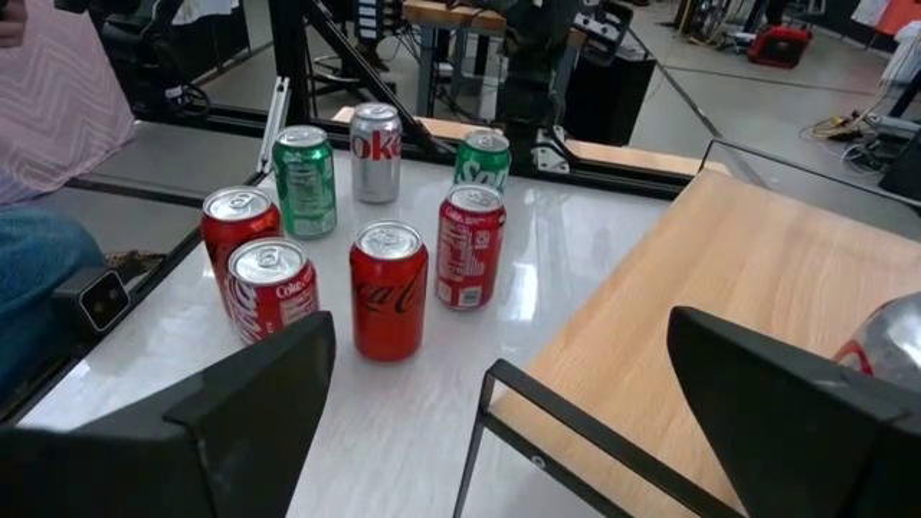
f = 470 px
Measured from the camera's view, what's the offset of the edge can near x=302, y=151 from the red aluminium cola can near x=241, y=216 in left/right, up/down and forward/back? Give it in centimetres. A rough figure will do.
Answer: 1 to the right; 8 up; 11 forward
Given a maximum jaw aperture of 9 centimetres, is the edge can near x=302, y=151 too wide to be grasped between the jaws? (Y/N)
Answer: N
